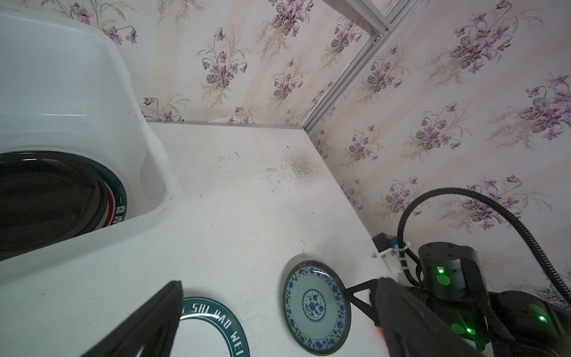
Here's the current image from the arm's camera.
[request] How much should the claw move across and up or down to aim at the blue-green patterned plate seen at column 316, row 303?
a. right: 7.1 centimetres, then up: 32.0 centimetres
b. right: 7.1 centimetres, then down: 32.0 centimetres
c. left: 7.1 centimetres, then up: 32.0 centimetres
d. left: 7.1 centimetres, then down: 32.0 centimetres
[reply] b
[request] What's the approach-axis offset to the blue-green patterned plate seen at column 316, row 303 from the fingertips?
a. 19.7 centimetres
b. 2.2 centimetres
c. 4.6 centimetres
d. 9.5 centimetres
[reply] a
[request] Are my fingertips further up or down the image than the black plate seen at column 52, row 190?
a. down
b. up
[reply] a
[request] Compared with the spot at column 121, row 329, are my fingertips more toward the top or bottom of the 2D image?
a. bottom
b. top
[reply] b
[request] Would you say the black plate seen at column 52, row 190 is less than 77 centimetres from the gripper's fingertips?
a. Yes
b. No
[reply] a
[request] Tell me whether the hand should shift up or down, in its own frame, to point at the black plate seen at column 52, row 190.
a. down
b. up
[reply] a
